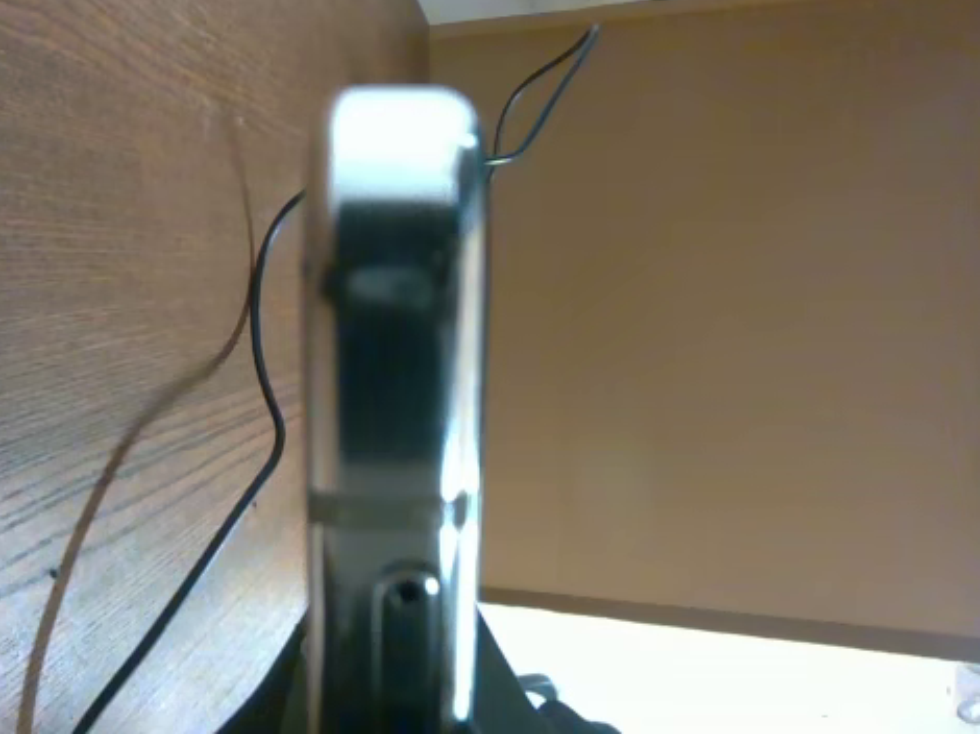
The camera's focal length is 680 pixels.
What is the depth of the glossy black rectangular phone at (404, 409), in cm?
6.0
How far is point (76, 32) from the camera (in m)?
0.222
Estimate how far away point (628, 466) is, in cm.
94.5
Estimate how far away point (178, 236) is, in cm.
28.5
